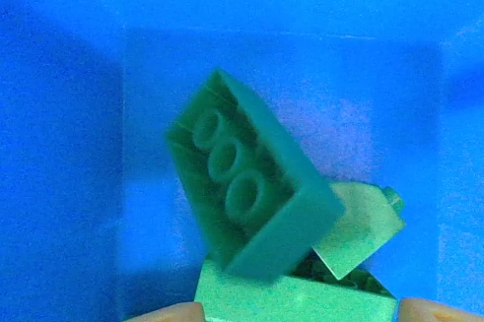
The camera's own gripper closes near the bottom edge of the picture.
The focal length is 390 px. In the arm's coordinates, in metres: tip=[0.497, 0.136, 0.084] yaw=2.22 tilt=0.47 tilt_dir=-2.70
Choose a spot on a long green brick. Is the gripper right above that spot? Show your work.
Long green brick: pixel (312, 308)
Where the gripper would land: (293, 289)
Offset right in the picture ~ 0.006 m
Offset up in the picture ~ -0.007 m
Picture right, in the arm's axes = (cos(yaw), sin(yaw)) = (cos(2.22), sin(2.22)) = (-0.605, 0.797)
Picture up, in the arm's axes = (-sin(yaw), cos(yaw)) = (-0.797, -0.605)
Move = offset right * picture right + offset up * picture up = 0.006 * (-0.605, 0.797) + (-0.007) * (-0.797, -0.605) = (0.002, 0.009) m
Goal = tip + move = (0.497, 0.136) + (0.002, 0.009) = (0.499, 0.145) m
Length of the move = sqrt(0.002**2 + 0.009**2) = 0.009 m
Lined up (within 0.02 m)? 0.009 < 0.02, so yes
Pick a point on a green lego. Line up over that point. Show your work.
Green lego: pixel (241, 163)
Where the gripper would land: (293, 289)
Offset right in the picture ~ -0.015 m
Offset up in the picture ~ 0.039 m
Picture right, in the arm's axes = (cos(yaw), sin(yaw)) = (cos(2.22), sin(2.22)) = (-0.605, 0.797)
Picture up, in the arm's axes = (-sin(yaw), cos(yaw)) = (-0.797, -0.605)
Move = offset right * picture right + offset up * picture up = -0.015 * (-0.605, 0.797) + 0.039 * (-0.797, -0.605) = (-0.022, -0.036) m
Goal = tip + move = (0.497, 0.136) + (-0.022, -0.036) = (0.475, 0.100) m
Length of the move = sqrt((-0.022)**2 + (-0.036)**2) = 0.042 m
Lined up to begin with (within 0.02 m)? 0.042 >= 0.02, so no
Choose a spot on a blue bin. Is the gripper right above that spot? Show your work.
Blue bin: pixel (436, 69)
Where the gripper would land: (293, 289)
Offset right in the picture ~ 0.062 m
Offset up in the picture ~ 0.076 m
Picture right, in the arm's axes = (cos(yaw), sin(yaw)) = (cos(2.22), sin(2.22)) = (-0.605, 0.797)
Picture up, in the arm's axes = (-sin(yaw), cos(yaw)) = (-0.797, -0.605)
Move = offset right * picture right + offset up * picture up = 0.062 * (-0.605, 0.797) + 0.076 * (-0.797, -0.605) = (-0.098, 0.003) m
Goal = tip + move = (0.497, 0.136) + (-0.098, 0.003) = (0.399, 0.139) m
Length of the move = sqrt((-0.098)**2 + 0.003**2) = 0.098 m
Lined up (within 0.02 m)? 0.098 >= 0.02, so no
